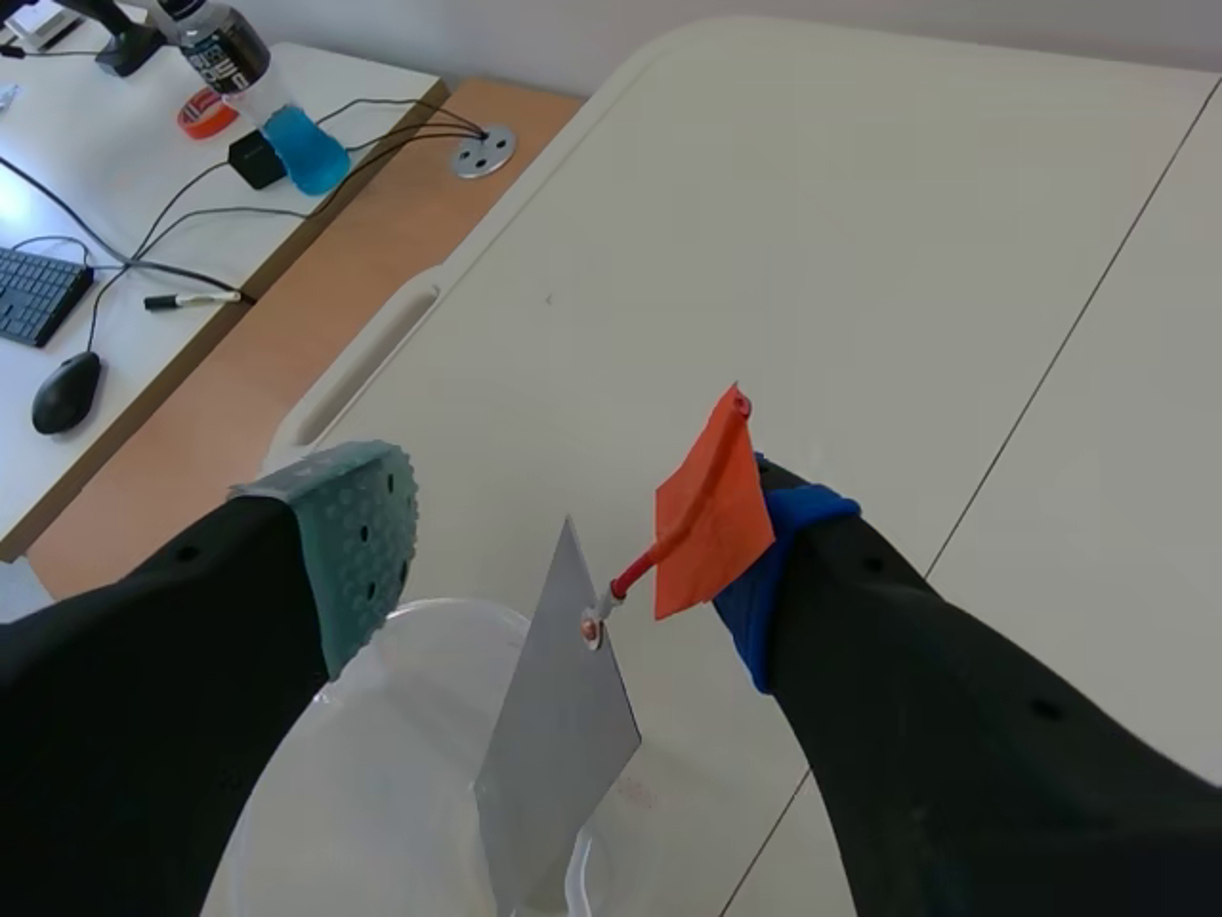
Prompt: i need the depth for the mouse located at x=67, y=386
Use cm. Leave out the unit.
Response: 77.5

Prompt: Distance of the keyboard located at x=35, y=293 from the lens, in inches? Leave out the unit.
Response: 35.4

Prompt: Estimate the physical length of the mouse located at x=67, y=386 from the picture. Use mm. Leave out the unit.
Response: 90

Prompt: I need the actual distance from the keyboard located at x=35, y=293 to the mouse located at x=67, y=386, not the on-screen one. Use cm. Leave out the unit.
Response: 22.2

